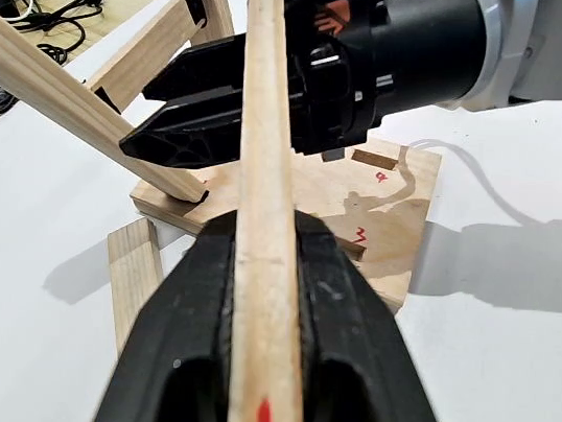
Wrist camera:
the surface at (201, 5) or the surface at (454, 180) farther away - The surface at (454, 180)
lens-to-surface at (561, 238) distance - 244mm
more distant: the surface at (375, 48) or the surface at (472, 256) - The surface at (472, 256)
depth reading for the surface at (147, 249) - 246mm
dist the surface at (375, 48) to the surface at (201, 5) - 156mm
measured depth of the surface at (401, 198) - 245mm
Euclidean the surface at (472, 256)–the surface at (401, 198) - 67mm
